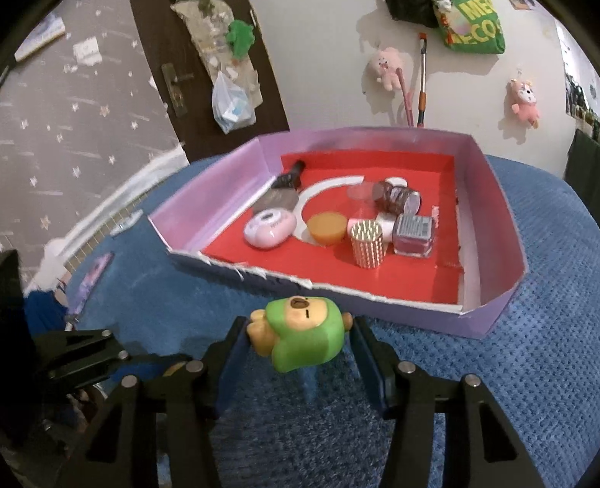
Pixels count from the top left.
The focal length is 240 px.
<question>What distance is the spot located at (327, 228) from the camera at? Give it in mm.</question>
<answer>214 mm.</answer>
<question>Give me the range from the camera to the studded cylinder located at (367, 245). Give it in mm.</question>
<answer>172 mm.</answer>
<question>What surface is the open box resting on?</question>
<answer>A blue textured fabric surface</answer>
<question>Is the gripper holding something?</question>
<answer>Yes, it is holding a small toy figure.</answer>
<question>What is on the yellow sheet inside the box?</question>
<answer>The sheet is red, not yellow; it holds small bottles and other small items.</answer>
